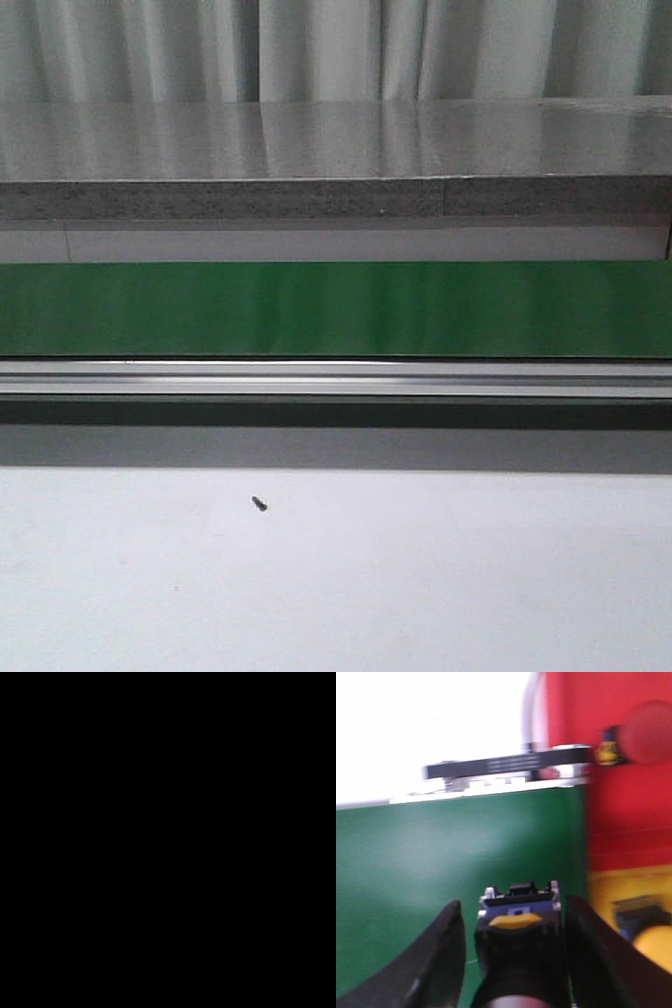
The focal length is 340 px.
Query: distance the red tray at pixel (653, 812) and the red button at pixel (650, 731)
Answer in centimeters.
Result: 9.5
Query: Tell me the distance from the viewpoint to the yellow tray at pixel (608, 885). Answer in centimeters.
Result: 29.0
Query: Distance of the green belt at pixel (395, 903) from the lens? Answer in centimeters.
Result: 23.8
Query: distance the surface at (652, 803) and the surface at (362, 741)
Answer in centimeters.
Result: 24.8
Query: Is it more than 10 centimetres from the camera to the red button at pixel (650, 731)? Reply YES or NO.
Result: YES
